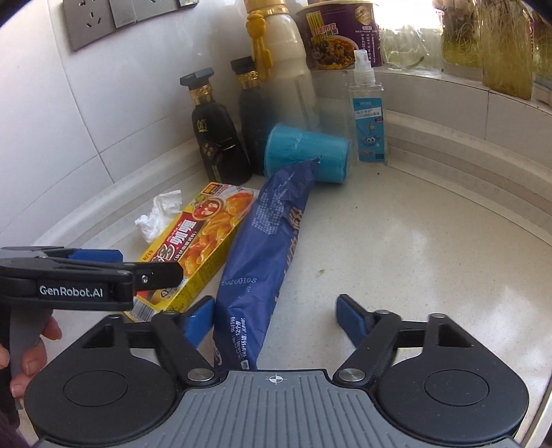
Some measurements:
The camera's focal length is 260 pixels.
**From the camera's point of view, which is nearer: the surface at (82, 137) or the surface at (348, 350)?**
the surface at (348, 350)

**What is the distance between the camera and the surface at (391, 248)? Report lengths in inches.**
7.5 inches

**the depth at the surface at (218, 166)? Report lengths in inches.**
11.7 inches

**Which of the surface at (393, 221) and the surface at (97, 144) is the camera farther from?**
the surface at (97, 144)

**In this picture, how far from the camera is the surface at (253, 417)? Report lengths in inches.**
1.7 inches

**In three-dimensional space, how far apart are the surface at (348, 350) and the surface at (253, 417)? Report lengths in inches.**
4.3 inches

